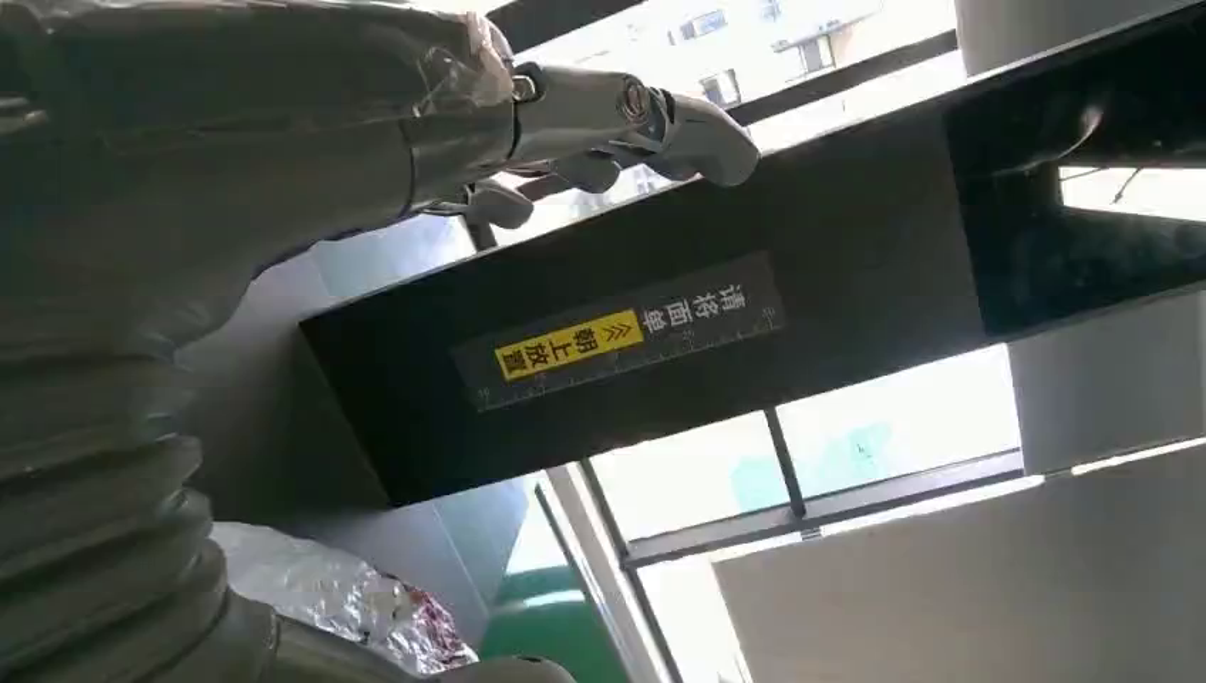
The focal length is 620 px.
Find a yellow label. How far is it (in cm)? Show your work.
Position in the image: (609, 333)
Endpoints: (500, 365), (639, 324)
Span in the image = √((639 - 500)² + (365 - 324)²) = 145 px
Physical span ≈ 8.7 cm
Depth = focal length × physical span / span in the image = 620 × 8.7 / 145 = 37.2 cm
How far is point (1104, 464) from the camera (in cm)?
216.7
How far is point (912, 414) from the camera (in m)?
2.260
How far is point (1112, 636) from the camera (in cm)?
230.3
